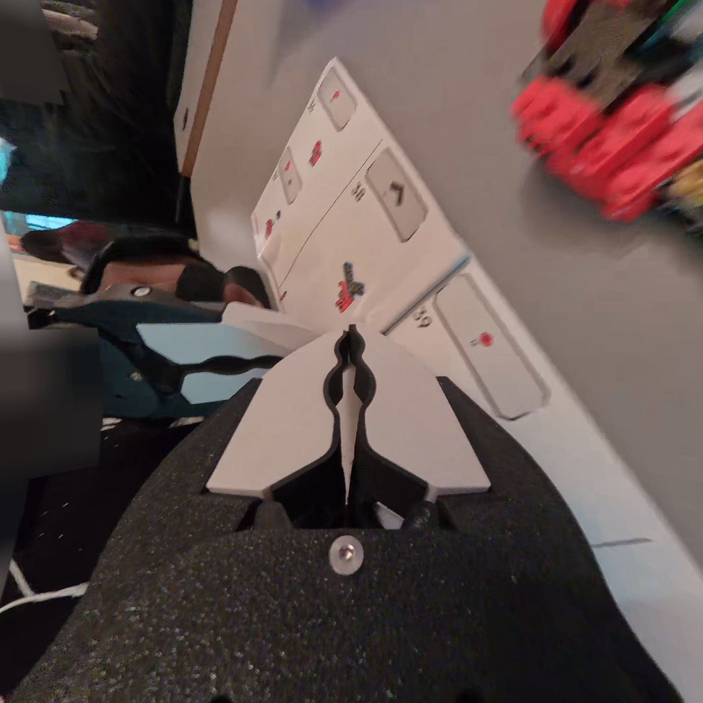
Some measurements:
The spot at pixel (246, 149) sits 11.9 inches from the camera.
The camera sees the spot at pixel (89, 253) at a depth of 70.9 inches.
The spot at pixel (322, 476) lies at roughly 2.8 inches from the camera.
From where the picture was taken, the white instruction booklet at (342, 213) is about 6.8 inches away.
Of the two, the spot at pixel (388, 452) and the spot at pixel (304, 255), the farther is the spot at pixel (304, 255).
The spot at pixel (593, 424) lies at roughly 3.2 inches from the camera.
